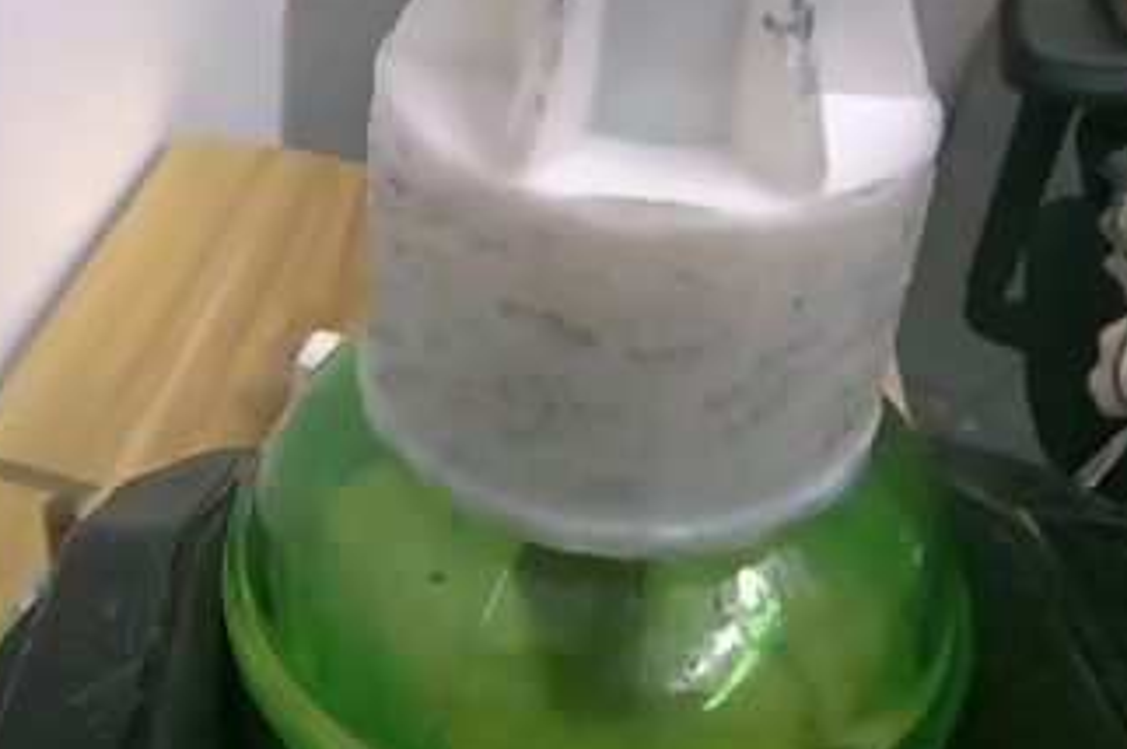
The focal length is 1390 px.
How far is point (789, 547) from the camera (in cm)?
6.5
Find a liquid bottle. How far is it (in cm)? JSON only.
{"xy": [596, 600], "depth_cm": 6.3}
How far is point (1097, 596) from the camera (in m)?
0.07
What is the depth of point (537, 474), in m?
0.06
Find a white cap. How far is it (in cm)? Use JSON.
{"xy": [656, 120], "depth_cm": 5.6}
